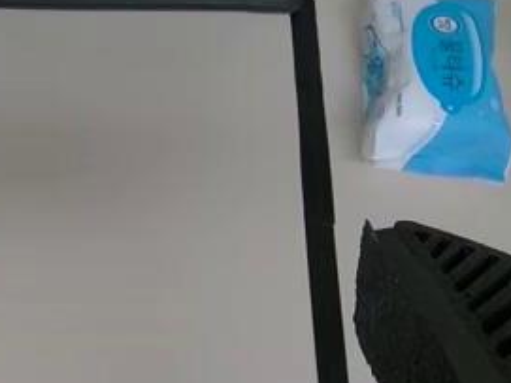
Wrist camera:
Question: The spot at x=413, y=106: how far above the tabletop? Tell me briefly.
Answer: The spot at x=413, y=106 is 2.1 inches above the tabletop.

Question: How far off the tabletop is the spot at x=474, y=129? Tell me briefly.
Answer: The spot at x=474, y=129 is 1.9 inches above the tabletop.

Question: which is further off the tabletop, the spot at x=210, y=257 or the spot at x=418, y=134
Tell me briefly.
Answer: The one that's higher is the spot at x=418, y=134.

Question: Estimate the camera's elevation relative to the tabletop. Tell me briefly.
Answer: The camera is 17.0 inches above the tabletop.

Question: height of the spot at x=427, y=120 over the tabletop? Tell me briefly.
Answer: The spot at x=427, y=120 is 1.9 inches above the tabletop.

